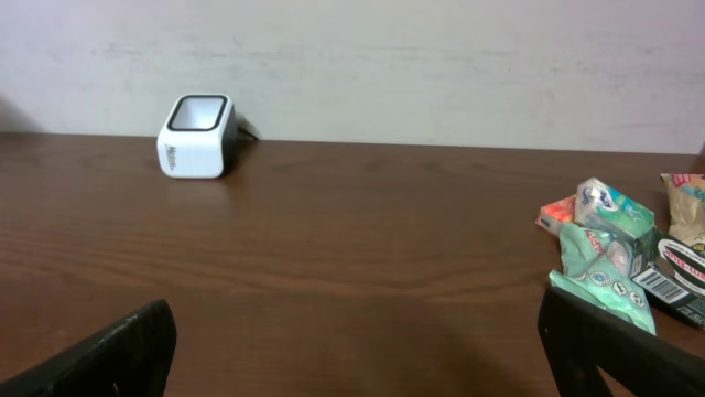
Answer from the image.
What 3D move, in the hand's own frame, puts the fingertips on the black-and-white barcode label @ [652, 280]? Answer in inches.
9.4 inches right, 4.1 inches down, 6.1 inches forward
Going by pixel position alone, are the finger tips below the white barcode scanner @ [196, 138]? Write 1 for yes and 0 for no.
1
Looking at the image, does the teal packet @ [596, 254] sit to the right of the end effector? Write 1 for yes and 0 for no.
1
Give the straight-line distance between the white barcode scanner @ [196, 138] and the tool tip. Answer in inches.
17.2 inches
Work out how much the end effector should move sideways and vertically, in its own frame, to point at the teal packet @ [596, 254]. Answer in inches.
8.6 inches right, 4.1 inches down
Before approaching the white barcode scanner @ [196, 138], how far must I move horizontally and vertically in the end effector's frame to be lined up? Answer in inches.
8.0 inches left, 2.1 inches down
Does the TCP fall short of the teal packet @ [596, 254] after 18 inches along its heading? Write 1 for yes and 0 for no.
0
